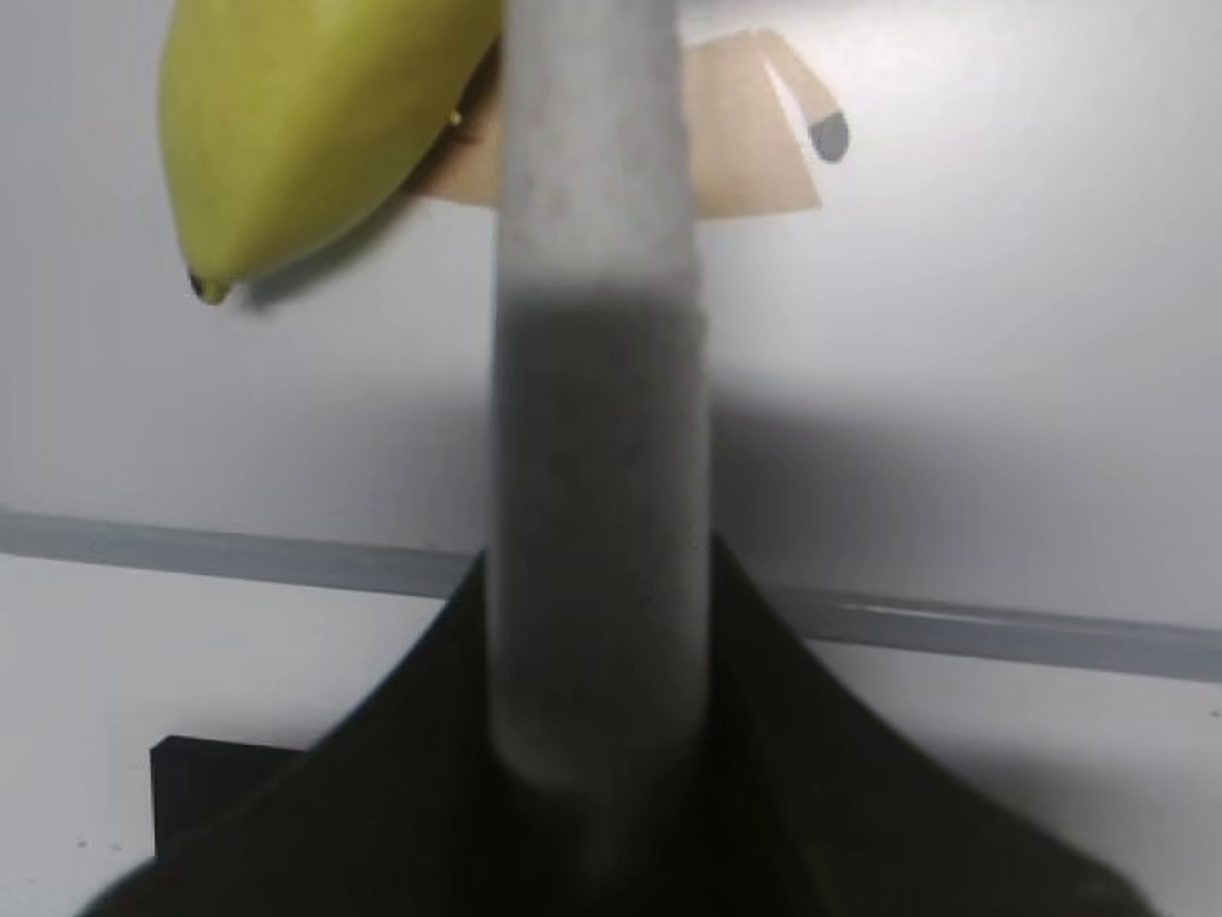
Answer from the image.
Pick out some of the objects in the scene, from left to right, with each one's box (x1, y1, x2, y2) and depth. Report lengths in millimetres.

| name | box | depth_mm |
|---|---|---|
| yellow banana | [160, 0, 502, 304] | 111 |
| brown cardboard piece | [409, 31, 848, 218] | 129 |

